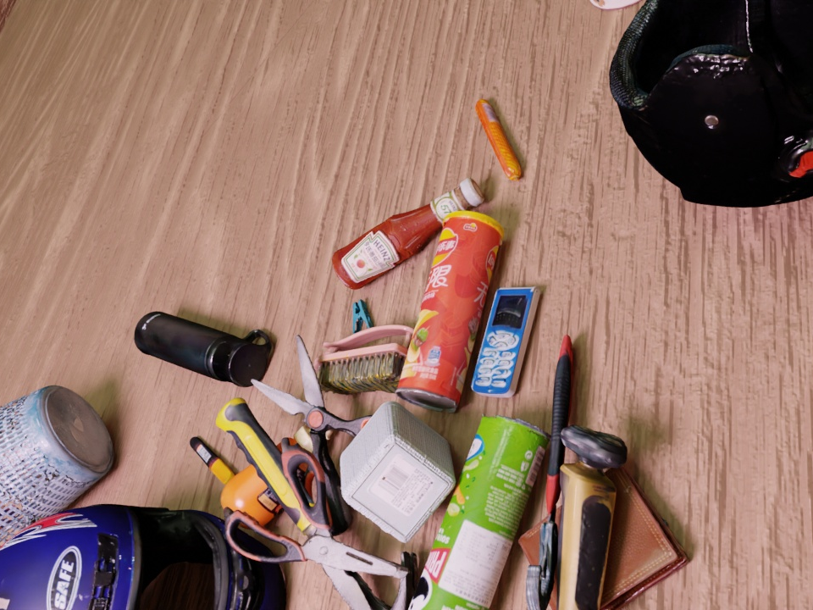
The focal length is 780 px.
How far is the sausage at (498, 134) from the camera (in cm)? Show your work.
Opposite edges: (479, 99), (517, 180)
Actual span across the line of sight: about 11.1 cm
Span in the image = sqrt((517 - 479)^2 + (180 - 99)^2) = 89 px
Distance = focal length * actual span / span in the image = 780 * 11.1 / 89 = 97.3 cm
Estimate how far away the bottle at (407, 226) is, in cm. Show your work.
Opposite edges: (338, 276), (479, 187)
Actual span across the line of sight: about 20.5 cm
Span in the image = sqrt((479 - 338)^2 + (276 - 187)^2) = 167 px
Distance = focal length * actual span / span in the image = 780 * 20.5 / 167 = 95.7 cm
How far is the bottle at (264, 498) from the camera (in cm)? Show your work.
Opposite edges: (221, 503), (308, 468)
Actual span across the line of sight: about 10.9 cm
Span in the image = sqrt((308 - 221)^2 + (503 - 468)^2) = 94 px
Distance = focal length * actual span / span in the image = 780 * 10.9 / 94 = 90.4 cm
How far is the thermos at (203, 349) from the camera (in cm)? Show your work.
Opposite edges: (133, 337), (269, 362)
Actual span across the line of sight: about 19.6 cm
Span in the image = sqrt((269 - 133)^2 + (362 - 337)^2) = 138 px
Distance = focal length * actual span / span in the image = 780 * 19.6 / 138 = 110.8 cm
